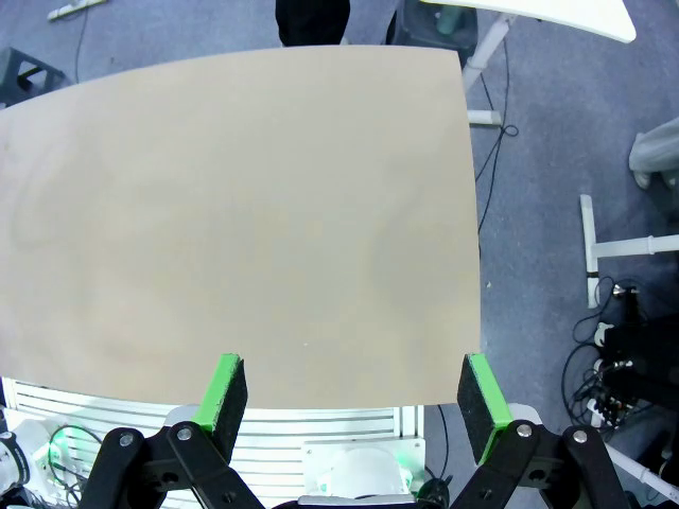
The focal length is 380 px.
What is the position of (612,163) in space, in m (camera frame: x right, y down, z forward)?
(1.302, -0.472, 1.477)

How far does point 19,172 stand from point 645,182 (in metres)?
2.326

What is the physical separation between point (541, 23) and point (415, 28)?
101.5cm

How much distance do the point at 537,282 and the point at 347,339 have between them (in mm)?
1197

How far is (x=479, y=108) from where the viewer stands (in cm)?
148.3

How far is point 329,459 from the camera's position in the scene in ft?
2.254

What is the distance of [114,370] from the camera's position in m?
0.565

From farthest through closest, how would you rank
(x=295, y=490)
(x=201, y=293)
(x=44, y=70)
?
(x=44, y=70), (x=295, y=490), (x=201, y=293)

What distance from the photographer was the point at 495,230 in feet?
4.801

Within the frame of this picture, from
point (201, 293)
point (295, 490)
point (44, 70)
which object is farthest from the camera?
point (44, 70)

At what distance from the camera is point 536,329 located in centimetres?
145.0

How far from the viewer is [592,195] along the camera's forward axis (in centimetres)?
147.0

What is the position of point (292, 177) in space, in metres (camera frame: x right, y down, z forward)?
(-0.074, -0.130, 0.580)

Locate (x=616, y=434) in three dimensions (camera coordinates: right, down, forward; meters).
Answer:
(1.386, 0.862, 1.435)

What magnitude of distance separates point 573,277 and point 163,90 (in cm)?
162.2

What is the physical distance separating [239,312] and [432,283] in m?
0.297

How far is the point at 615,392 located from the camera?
1352 mm

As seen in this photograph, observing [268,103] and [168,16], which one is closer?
[268,103]

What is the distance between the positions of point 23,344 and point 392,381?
0.706m

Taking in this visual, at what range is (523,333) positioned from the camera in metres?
1.450

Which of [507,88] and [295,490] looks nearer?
[295,490]

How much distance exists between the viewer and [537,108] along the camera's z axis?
1485mm
